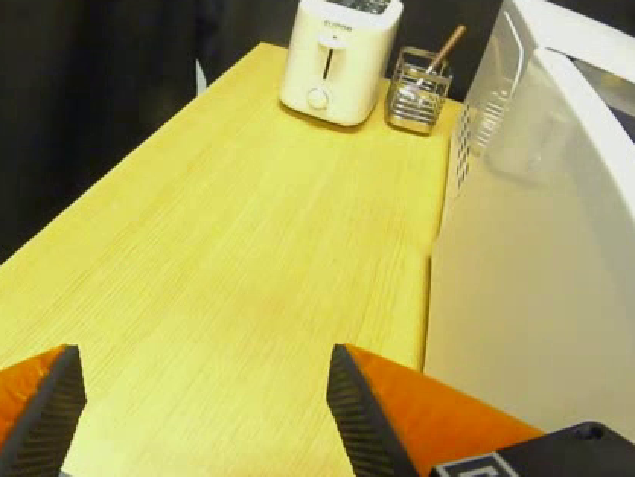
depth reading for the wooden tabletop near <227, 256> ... 16 in
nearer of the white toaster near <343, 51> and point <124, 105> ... the white toaster near <343, 51>
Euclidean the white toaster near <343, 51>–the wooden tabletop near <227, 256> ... 13 in
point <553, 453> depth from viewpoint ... 3 in
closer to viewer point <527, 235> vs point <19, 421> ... point <19, 421>
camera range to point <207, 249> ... 16 in
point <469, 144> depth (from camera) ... 20 in
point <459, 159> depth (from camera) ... 21 in
